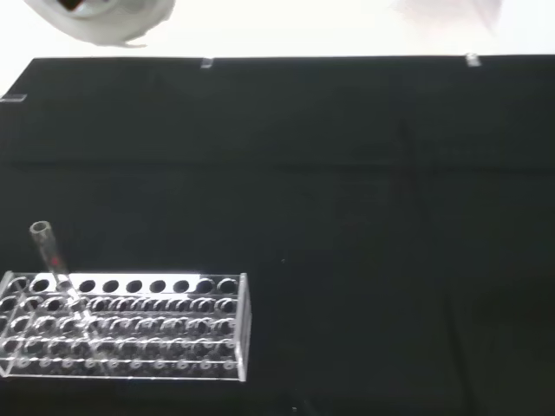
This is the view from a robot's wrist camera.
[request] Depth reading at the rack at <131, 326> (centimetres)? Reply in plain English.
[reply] The rack at <131, 326> sits about 54.9 cm away.
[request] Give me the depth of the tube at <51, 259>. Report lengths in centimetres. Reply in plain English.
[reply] 51.0 cm or so.
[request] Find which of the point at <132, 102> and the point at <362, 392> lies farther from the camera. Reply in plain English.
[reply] My answer is the point at <132, 102>.
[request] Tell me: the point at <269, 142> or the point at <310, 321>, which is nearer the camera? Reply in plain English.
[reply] The point at <310, 321>, by the look of it.
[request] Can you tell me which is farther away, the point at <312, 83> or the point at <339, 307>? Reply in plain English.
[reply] The point at <312, 83> is further away.
